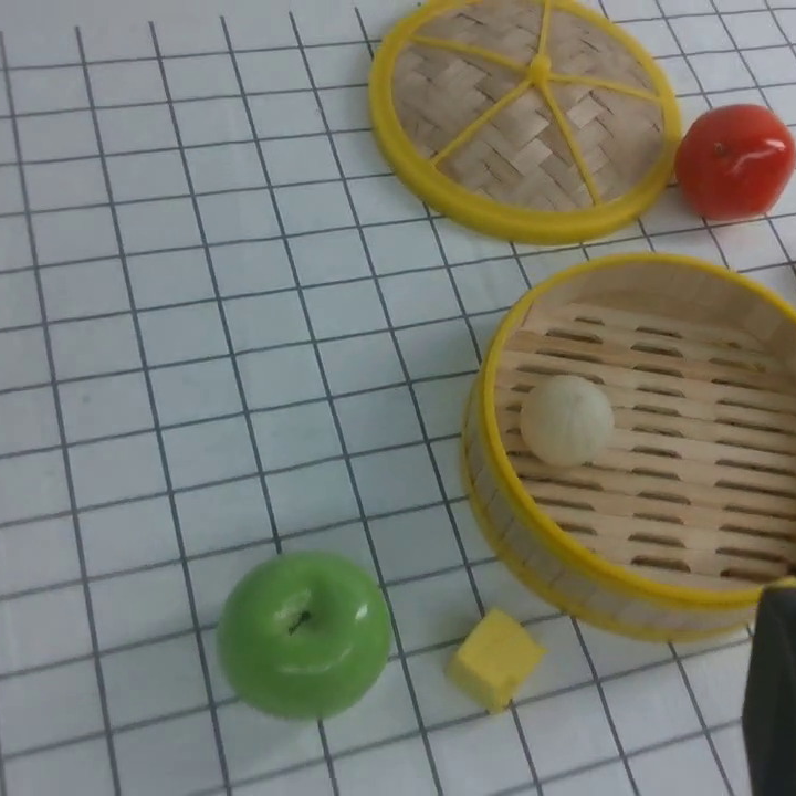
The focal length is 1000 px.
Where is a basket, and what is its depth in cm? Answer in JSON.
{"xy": [645, 537], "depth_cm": 55.2}
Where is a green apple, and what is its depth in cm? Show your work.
Position in the image: (305, 622)
Edges: (217, 635), (390, 635)
Apparent size = 390 − 217 = 173 px
True size ≈ 7.9 cm
Depth = focal length × true size ÷ apparent size = 1000 × 7.9 ÷ 173 = 45.7 cm
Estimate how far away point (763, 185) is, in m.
0.656
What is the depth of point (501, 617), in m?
0.514
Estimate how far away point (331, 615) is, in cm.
45.5
